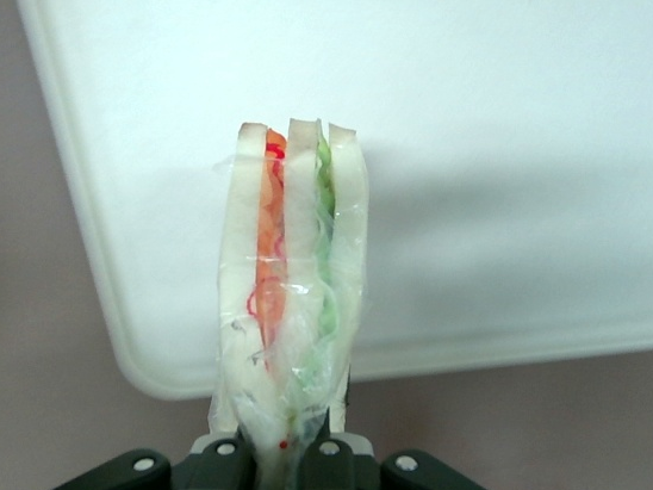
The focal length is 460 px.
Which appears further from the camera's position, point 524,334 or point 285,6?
point 524,334

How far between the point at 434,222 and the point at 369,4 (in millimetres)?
123

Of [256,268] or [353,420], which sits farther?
[353,420]

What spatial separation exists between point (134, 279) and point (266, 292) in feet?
0.587

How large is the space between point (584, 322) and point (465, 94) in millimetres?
163

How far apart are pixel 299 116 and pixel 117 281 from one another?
14.9 centimetres

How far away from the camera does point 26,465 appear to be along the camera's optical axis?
32.0 cm

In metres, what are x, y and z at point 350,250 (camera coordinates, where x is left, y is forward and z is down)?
(-0.007, 0.140, 0.002)

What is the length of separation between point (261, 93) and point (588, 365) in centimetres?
26.9

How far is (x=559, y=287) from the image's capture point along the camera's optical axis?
287 mm

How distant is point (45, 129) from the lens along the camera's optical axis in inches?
10.33

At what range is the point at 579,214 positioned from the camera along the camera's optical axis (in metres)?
0.275

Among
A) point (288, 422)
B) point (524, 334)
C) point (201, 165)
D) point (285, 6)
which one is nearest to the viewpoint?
point (288, 422)

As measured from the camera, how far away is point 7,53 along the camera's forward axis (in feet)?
0.828

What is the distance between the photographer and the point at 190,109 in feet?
0.845

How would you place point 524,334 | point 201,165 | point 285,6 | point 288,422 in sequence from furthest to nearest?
point 524,334
point 201,165
point 285,6
point 288,422

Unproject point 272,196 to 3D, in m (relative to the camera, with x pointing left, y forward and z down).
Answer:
(0.017, 0.145, -0.015)

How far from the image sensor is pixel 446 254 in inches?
11.05

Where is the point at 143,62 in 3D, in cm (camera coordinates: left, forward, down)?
(9.8, 25.1, -9.8)

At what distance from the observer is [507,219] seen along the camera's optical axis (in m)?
0.276

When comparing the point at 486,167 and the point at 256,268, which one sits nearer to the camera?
the point at 256,268

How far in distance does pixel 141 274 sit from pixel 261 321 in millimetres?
177

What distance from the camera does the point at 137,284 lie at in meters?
0.282
